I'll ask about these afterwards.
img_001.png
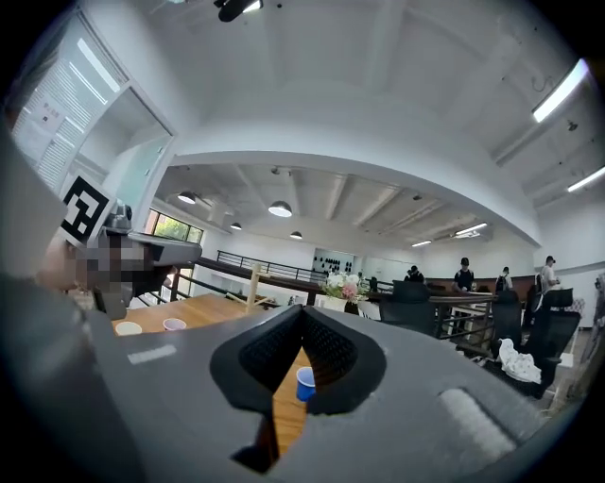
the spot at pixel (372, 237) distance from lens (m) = 6.55
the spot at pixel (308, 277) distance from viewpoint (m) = 6.71
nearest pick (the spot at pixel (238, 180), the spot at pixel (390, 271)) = spot at pixel (238, 180)
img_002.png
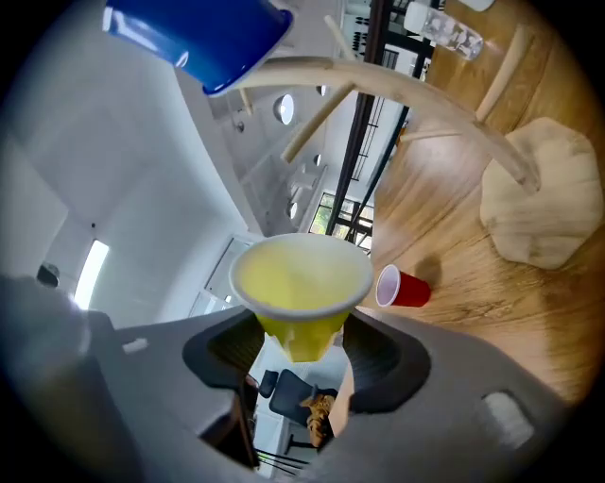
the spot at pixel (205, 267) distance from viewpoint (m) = 1.83
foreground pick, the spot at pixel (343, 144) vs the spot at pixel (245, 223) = spot at pixel (245, 223)
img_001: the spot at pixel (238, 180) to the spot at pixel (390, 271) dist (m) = 7.51
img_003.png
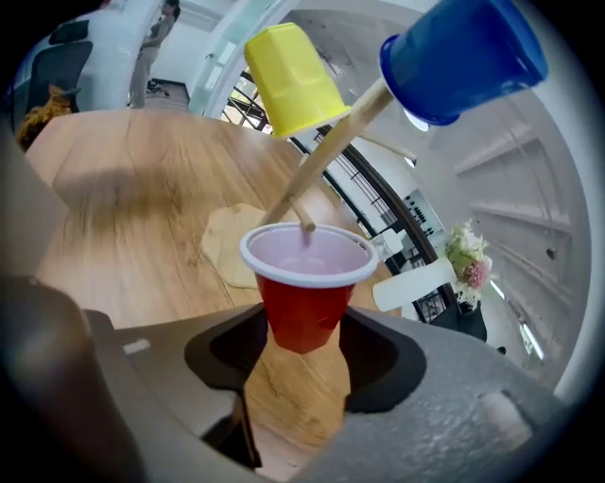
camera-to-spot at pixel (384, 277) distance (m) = 0.54
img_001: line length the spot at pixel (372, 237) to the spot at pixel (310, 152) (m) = 6.35
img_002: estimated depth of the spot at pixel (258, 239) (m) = 2.00
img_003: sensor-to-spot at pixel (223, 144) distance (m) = 0.33
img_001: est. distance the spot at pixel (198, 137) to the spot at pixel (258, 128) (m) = 0.92
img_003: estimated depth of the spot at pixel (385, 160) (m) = 4.96
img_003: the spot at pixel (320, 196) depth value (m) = 0.54
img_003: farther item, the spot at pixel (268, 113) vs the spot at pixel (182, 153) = spot at pixel (182, 153)
